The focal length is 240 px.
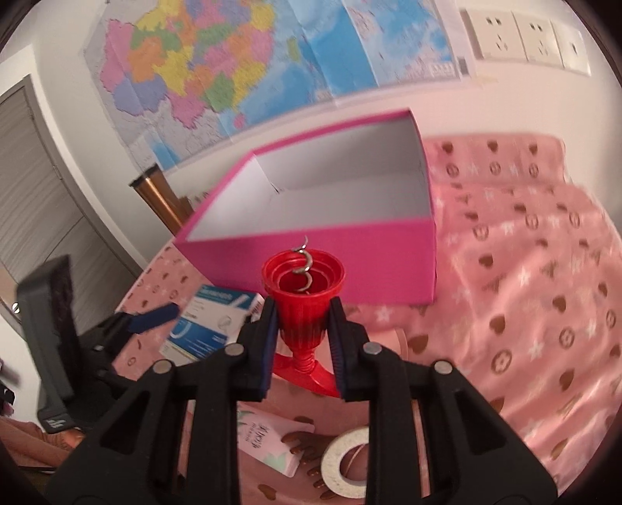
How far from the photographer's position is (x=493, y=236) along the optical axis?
0.677 ft

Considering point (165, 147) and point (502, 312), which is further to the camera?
point (165, 147)

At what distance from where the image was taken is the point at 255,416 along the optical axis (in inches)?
6.43

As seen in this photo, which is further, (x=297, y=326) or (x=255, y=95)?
(x=255, y=95)

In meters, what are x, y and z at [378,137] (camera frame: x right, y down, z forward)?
(0.117, -0.161, 0.323)

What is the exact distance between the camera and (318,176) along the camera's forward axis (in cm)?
41.9

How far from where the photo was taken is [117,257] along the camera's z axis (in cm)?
118.0

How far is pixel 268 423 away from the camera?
0.157 m

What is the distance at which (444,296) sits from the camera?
0.631 feet

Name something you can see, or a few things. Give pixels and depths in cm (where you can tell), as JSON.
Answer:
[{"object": "red corkscrew", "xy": [303, 303], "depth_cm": 10.0}, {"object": "tape roll", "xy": [346, 462]}]

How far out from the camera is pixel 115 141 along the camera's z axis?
61.3 cm

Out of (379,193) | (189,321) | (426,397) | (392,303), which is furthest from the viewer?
(379,193)

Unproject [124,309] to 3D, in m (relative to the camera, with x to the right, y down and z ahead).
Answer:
(-0.390, 0.145, 0.407)

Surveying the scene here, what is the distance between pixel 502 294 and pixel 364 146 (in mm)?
287

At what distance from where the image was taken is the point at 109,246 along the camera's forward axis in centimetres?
112.7

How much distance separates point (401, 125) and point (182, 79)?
455 mm

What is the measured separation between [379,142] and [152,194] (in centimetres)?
49.2

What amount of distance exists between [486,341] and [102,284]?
5.487ft
